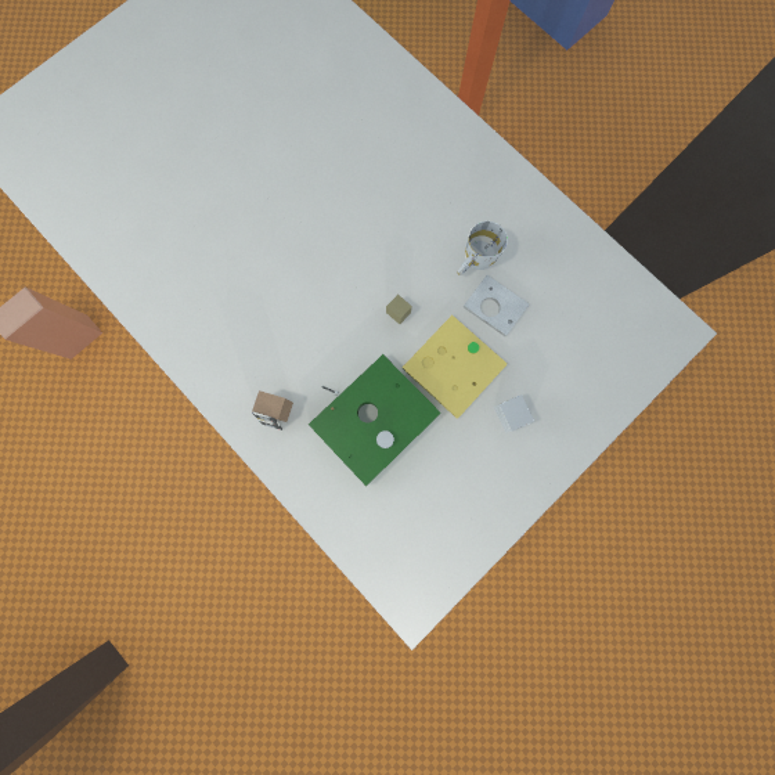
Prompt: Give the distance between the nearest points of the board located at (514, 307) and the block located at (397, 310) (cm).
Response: 11.2 centimetres

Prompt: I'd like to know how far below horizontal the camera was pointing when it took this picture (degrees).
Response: 81°

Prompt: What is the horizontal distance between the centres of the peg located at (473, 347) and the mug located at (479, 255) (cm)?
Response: 21.2 centimetres

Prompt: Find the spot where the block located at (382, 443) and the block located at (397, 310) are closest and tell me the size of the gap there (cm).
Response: 8.0 centimetres

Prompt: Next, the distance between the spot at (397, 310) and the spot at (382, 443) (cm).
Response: 27.1 centimetres

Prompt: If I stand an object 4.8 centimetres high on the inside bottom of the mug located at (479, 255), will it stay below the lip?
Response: yes

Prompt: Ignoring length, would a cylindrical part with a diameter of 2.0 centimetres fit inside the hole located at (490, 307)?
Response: yes

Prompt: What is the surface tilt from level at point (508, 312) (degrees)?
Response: 0°

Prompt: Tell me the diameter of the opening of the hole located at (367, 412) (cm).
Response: 4.1 centimetres

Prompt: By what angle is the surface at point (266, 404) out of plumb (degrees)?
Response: 90°

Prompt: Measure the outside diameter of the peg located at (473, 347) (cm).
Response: 2.3 centimetres

